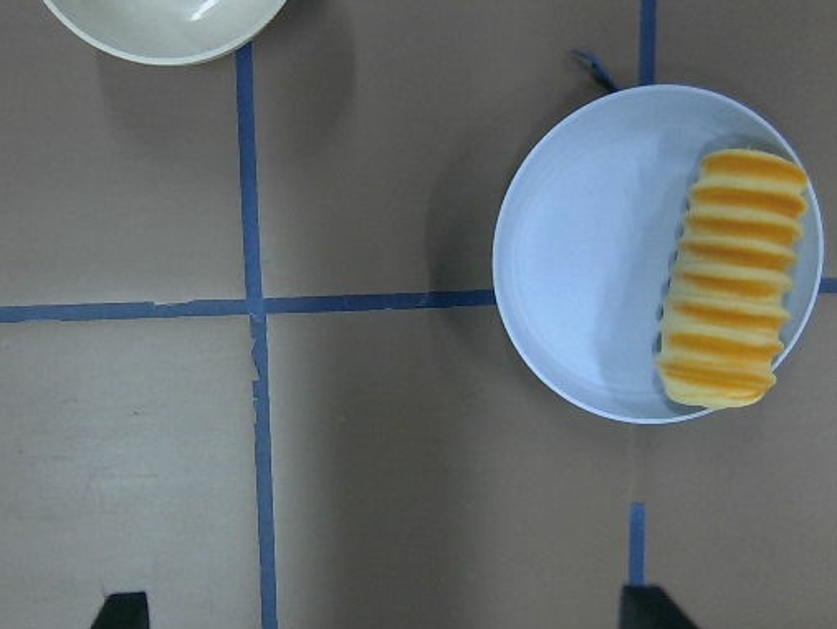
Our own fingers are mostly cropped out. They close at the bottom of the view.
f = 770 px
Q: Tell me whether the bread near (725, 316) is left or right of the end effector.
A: right
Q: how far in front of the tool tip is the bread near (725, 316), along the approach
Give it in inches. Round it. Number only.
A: 11
